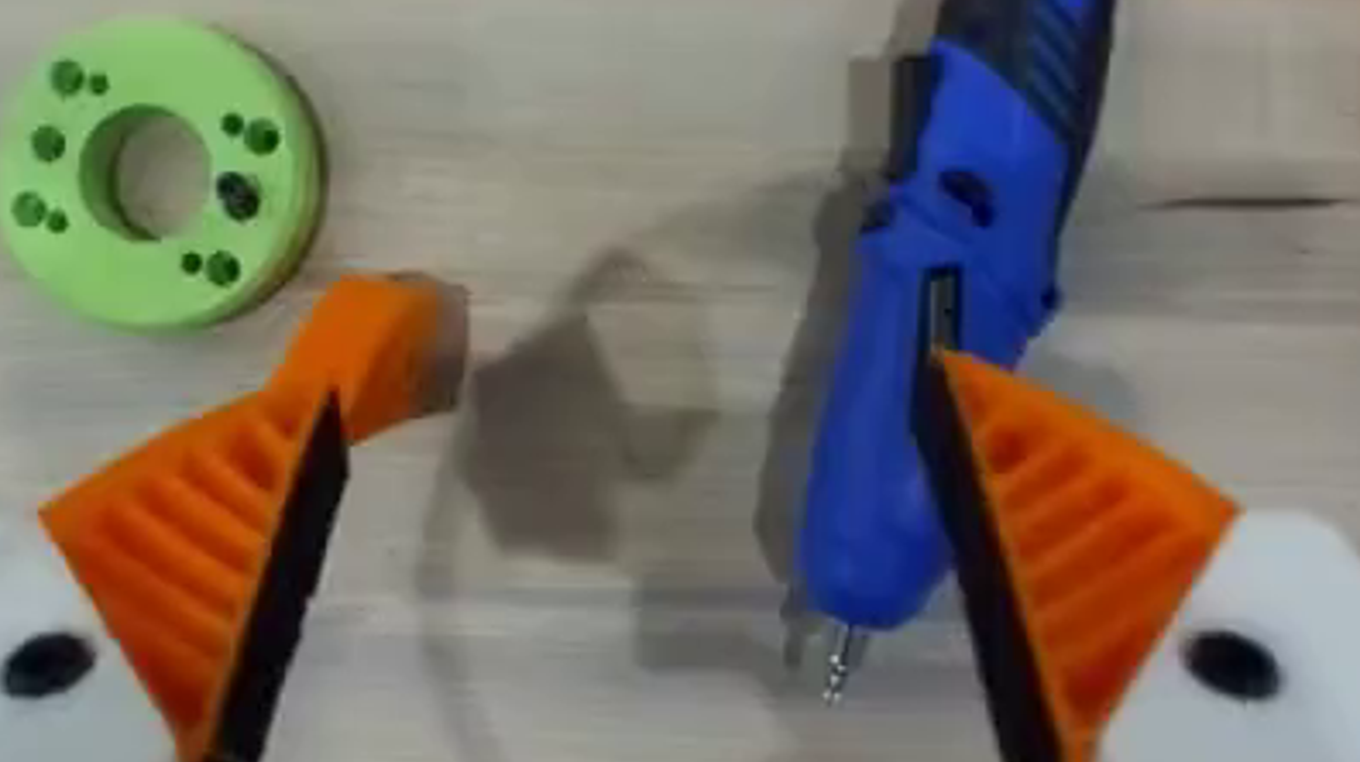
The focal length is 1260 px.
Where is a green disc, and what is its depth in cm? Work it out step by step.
Location: (142, 70)
Endpoints: (157, 18), (157, 327)
Size in pixels = 327 - 18 = 309 px
Real size: about 8.6 cm
Distance from the camera = focal length * real size / size in pixels = 1260 * 8.6 / 309 = 35.1 cm
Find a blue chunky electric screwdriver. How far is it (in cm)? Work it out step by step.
Location: (994, 94)
Endpoints: (855, 262), (1053, 306)
Size in pixels = sqrt((1053 - 855)^2 + (306 - 262)^2) = 203 px
Real size: about 5.3 cm
Distance from the camera = focal length * real size / size in pixels = 1260 * 5.3 / 203 = 32.9 cm
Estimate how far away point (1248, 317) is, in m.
0.357
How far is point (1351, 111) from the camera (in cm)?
35.4
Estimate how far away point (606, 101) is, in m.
0.364
